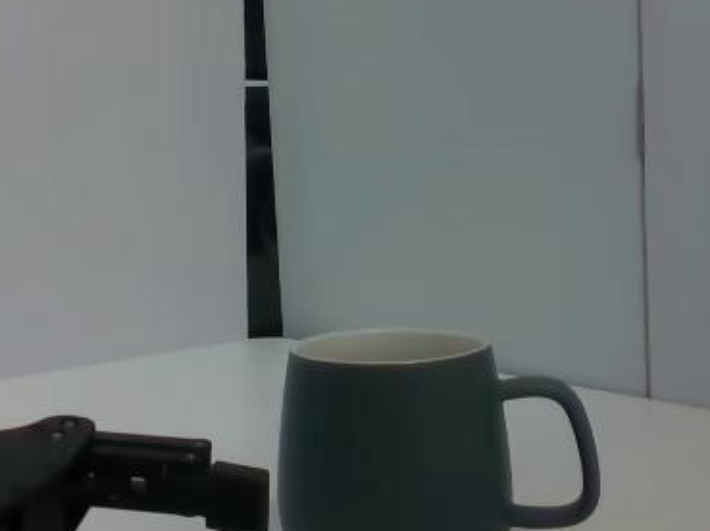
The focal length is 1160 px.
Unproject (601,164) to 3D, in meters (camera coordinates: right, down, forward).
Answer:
(0.161, -0.066, 0.768)

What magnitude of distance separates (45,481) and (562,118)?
53.5 cm

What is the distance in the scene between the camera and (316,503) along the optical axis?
0.444 meters

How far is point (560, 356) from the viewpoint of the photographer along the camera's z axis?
0.812 metres

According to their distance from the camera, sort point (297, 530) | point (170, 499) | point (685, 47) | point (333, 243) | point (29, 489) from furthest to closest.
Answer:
point (333, 243)
point (685, 47)
point (297, 530)
point (170, 499)
point (29, 489)

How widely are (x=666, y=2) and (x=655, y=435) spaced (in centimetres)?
26.2

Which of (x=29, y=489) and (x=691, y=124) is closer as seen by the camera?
(x=29, y=489)

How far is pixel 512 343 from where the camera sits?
84.4 centimetres

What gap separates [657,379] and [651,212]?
4.20 inches

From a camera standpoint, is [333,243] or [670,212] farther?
[333,243]

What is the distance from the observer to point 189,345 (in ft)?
3.312

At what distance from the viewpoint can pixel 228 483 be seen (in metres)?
0.376

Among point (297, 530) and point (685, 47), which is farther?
point (685, 47)

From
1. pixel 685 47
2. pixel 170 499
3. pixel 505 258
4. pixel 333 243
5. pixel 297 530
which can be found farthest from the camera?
pixel 333 243

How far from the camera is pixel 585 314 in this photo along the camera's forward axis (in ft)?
2.597

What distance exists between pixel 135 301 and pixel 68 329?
0.065 metres

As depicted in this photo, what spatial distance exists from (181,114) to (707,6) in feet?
1.508

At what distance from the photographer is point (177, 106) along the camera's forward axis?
3.226 ft

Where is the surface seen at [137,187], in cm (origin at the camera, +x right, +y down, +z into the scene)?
(-18.1, -6.5, 96.2)

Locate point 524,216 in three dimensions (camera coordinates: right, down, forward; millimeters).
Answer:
(119, -35, 821)

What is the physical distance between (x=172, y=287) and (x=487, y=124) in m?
0.320

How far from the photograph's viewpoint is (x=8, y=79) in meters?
0.879

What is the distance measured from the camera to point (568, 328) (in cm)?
80.4
